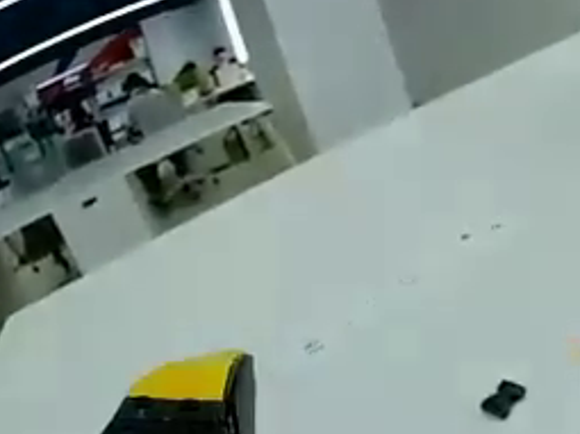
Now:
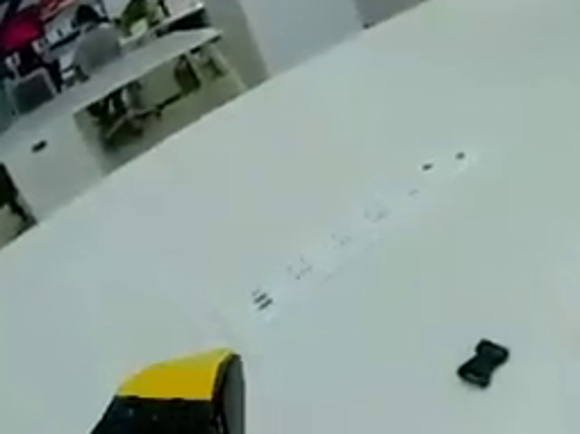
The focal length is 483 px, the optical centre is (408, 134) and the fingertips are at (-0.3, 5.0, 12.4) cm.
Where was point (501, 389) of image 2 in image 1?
[516, 423]
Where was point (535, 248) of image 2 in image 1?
[554, 305]
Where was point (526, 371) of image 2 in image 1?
[540, 405]
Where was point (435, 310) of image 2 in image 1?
[460, 358]
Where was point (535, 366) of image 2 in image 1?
[549, 401]
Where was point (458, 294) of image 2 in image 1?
[481, 344]
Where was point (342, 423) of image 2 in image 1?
out of view
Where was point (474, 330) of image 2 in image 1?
[495, 373]
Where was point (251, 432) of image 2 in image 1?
out of view
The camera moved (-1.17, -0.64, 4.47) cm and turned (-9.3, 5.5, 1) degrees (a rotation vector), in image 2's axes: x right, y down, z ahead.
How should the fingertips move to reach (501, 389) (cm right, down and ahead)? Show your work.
Match in image 1: (516, 423)
Lens distortion: too large to triangulate
Depth ~ 24.1 cm
Right of the camera ~ 5.2 cm
Down from the camera ~ 14.4 cm
From the fingertips = (right, down, depth) - fingertips = (5.2, 14.4, 24.1) - (-0.3, 5.0, 12.4) = (5.5, 9.4, 11.7) cm
Between the fingers? no
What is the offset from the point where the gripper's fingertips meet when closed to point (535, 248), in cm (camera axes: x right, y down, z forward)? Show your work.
Match in image 1: (554, 305)
Lens distortion: too large to triangulate
Depth ~ 33.3 cm
Right of the camera ~ 9.2 cm
Down from the camera ~ 8.3 cm
From the fingertips = (right, down, depth) - fingertips = (9.2, 8.3, 33.3) - (-0.3, 5.0, 12.4) = (9.5, 3.3, 20.9) cm
Between the fingers? no
